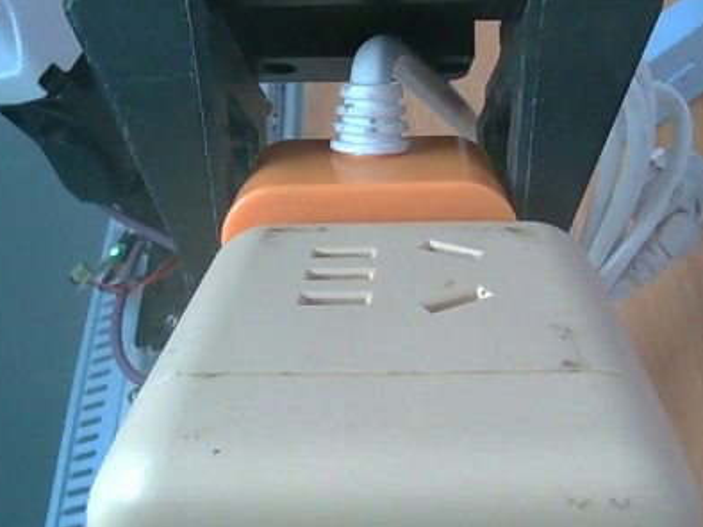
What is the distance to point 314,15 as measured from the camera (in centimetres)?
13.6

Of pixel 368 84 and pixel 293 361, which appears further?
pixel 368 84

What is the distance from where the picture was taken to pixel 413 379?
7.1 cm

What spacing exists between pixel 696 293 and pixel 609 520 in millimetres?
289

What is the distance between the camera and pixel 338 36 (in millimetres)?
140

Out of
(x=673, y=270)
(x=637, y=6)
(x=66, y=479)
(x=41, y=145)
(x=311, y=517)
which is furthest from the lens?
(x=66, y=479)

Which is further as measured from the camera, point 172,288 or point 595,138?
point 172,288

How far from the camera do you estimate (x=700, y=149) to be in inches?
14.00

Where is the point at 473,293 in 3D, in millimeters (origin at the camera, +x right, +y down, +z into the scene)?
(15, 4, 86)

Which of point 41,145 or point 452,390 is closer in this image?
point 452,390

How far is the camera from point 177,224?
12.7 centimetres

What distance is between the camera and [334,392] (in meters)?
0.07

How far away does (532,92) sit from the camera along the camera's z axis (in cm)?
11.2

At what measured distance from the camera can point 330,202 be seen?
0.368 feet

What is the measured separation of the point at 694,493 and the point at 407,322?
35mm

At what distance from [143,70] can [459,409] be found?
78 mm

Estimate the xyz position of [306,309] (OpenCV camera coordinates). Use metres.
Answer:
(-0.005, 0.006, 0.085)

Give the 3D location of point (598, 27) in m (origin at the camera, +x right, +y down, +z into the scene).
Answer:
(0.037, -0.035, 0.106)

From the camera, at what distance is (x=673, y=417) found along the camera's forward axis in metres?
0.29

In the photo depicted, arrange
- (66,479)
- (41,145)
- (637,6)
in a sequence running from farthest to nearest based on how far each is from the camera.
(66,479) > (41,145) > (637,6)

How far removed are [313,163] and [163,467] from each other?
0.07 m

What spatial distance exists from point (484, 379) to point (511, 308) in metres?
0.01

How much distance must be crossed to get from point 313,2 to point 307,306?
0.06 metres
